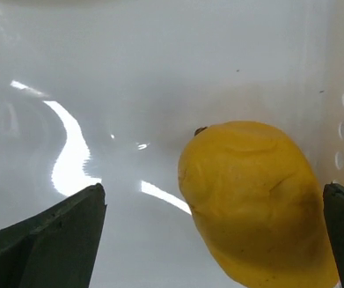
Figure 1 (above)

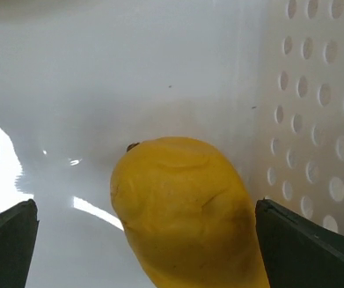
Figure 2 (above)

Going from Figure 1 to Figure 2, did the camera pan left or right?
right
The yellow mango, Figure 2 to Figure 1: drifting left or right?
right
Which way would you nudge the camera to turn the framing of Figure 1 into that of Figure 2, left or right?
right
